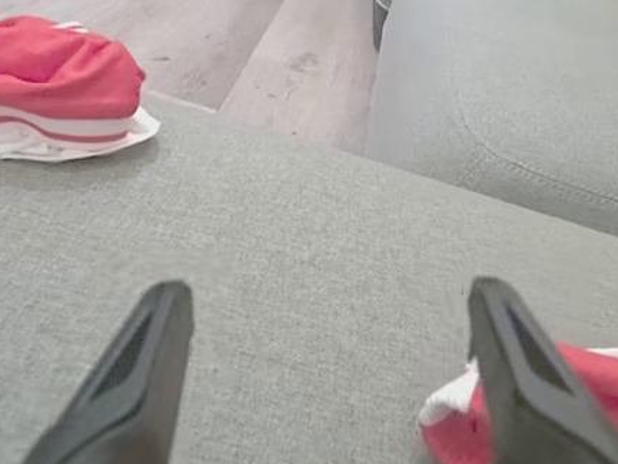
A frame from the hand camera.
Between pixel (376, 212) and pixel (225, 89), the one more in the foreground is pixel (376, 212).
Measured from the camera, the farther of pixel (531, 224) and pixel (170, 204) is pixel (531, 224).
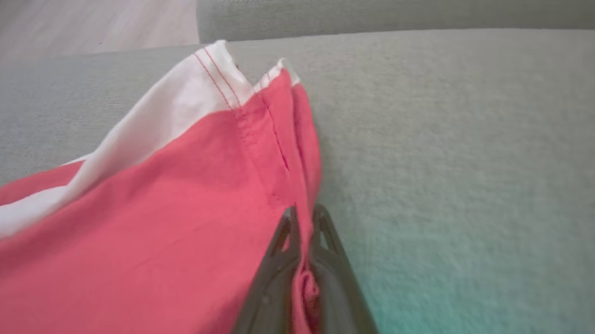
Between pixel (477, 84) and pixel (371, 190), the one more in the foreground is pixel (371, 190).
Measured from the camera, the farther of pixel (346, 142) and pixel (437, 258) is pixel (346, 142).
